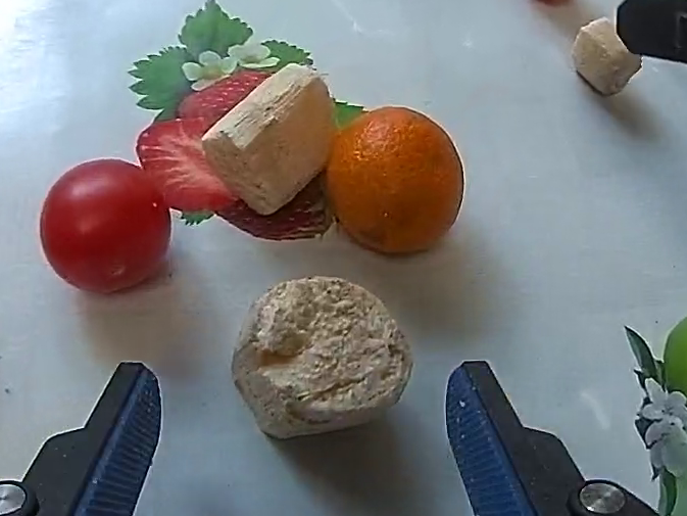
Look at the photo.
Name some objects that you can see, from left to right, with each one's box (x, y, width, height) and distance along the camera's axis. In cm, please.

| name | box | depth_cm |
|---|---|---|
| red tomato | [40, 159, 130, 134] | 13.7 |
| beige chunk | [202, 64, 134, 151] | 15.2 |
| beige chunk | [232, 277, 180, 161] | 12.4 |
| orange fruit | [325, 107, 139, 147] | 14.6 |
| beige chunk | [572, 18, 70, 78] | 20.1 |

